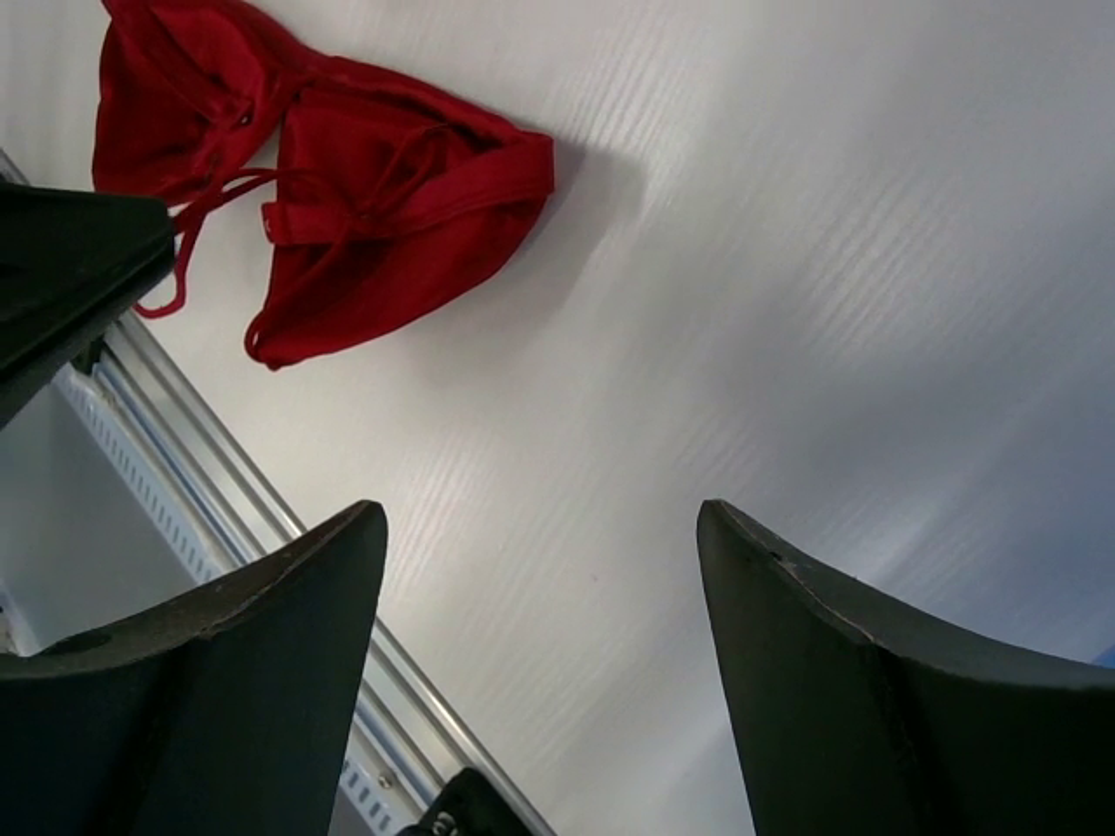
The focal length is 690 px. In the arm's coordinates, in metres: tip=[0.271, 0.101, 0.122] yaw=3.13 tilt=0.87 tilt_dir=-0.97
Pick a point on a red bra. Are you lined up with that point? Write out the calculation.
Red bra: at (408, 190)
Spot straight below the gripper: (721, 429)
Error right in the picture ≈ -0.127 m
Error up in the picture ≈ 0.087 m
Picture right, in the arm's axes = (cos(yaw), sin(yaw)) = (cos(3.13), sin(3.13)) = (-1.000, 0.012)
Picture up, in the arm's axes = (-sin(yaw), cos(yaw)) = (-0.012, -1.000)
Move = error right · picture right + error up · picture up = -0.127 · (-1.000, 0.012) + 0.087 · (-0.012, -1.000) = (0.126, -0.089) m
New position = tip + move = (0.271, 0.101) + (0.126, -0.089) = (0.397, 0.012) m
Length of the move = √(0.126² + (-0.089)²) = 0.154 m
Lined up (within 0.02 m)? 0.154 ≥ 0.02, so no
